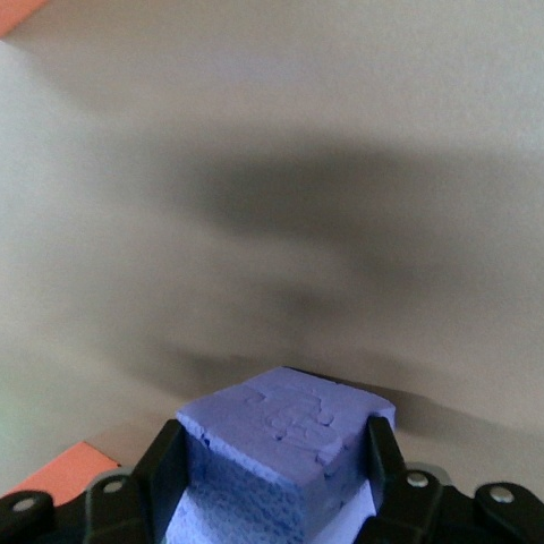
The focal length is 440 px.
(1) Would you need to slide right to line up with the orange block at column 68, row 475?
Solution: no
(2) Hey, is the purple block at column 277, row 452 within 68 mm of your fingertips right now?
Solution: yes
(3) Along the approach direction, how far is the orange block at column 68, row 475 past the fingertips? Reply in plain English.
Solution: Along the gripper's pointing direction, the orange block at column 68, row 475 lies ahead of the fingertips by 0.073 m.
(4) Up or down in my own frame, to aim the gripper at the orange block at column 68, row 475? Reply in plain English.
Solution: In the gripper's frame, the vertical direction toward the orange block at column 68, row 475 is down.
